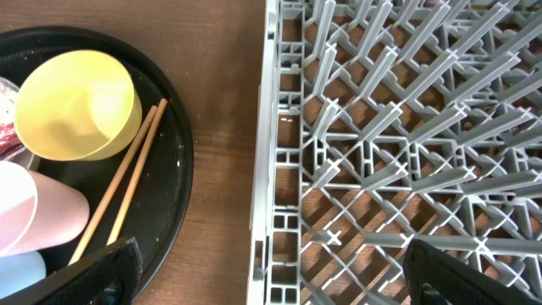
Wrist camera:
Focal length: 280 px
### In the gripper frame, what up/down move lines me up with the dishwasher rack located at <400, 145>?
It's 0.048 m down in the gripper's frame.

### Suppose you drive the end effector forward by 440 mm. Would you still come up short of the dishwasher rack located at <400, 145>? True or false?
false

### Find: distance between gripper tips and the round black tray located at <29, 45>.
0.423 m, roughly.

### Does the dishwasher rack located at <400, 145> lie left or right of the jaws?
For the dishwasher rack located at <400, 145>, it's right.

